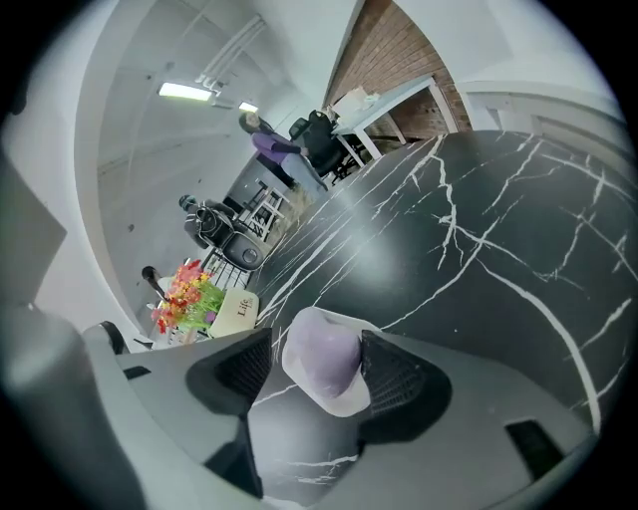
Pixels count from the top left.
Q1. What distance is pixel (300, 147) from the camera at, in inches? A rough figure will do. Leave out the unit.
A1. 53

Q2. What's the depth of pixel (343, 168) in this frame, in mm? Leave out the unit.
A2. 2364

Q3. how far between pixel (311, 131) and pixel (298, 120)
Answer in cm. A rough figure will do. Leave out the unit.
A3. 26

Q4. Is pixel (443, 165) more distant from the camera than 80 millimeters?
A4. yes

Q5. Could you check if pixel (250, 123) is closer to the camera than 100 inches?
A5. yes

